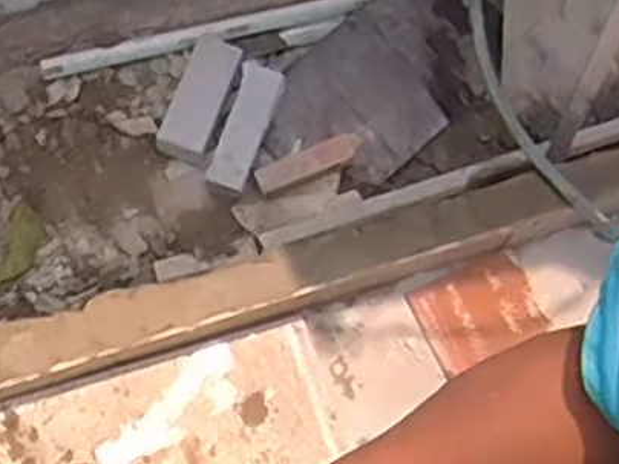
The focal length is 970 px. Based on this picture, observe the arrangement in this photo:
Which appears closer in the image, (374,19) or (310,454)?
(310,454)

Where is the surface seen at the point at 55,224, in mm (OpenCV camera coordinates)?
(-384, -12, 1460)

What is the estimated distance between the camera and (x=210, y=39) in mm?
1536

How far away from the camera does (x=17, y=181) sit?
1.462m

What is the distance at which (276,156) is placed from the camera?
4.987ft

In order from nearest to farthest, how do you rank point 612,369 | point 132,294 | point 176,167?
1. point 612,369
2. point 132,294
3. point 176,167

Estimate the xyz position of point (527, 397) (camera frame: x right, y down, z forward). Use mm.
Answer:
(102, 78, 461)

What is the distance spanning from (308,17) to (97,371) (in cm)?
66.0

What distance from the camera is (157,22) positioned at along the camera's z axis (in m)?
1.514

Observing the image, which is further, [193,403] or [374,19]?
[374,19]

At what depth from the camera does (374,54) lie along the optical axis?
1.560 meters

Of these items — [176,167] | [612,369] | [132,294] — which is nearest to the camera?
[612,369]

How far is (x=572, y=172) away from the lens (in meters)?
1.479

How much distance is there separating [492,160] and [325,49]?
0.317 metres

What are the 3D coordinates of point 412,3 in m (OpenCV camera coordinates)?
(0.163, -0.361, 1.555)

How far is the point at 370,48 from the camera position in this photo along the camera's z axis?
5.122 ft

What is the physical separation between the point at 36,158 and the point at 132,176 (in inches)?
5.88

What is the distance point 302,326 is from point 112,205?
1.149ft

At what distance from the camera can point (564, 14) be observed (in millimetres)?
1524

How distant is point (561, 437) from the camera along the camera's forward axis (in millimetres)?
454

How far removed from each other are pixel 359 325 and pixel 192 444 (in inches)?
11.51

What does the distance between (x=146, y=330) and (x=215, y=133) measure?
1.092 feet

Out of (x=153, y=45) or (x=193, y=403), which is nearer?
(x=193, y=403)
